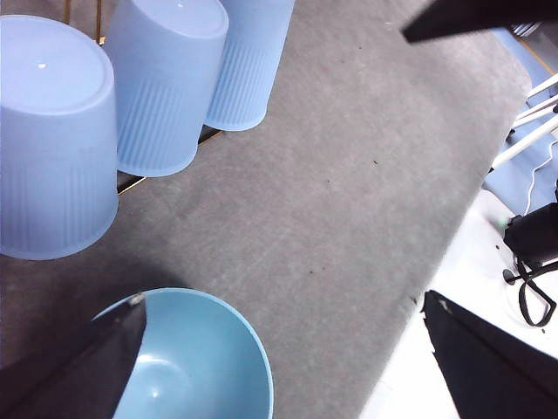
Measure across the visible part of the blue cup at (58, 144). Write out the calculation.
Physical span ~ 12.3 cm
Edge pixels: (58, 23), (58, 257)
Apparent span = 257 - 23 = 234 px
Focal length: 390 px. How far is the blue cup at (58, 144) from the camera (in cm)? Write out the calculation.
Distance from the camera = focal length * physical span / apparent span = 390 * 12.3 / 234 = 20.5 cm
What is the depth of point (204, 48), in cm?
21.4
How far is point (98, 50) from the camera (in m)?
0.179
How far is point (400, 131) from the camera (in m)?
0.509
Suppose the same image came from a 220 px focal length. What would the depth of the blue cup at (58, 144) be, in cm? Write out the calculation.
Distance from the camera = focal length * physical span / apparent span = 220 * 12.3 / 234 = 11.6 cm
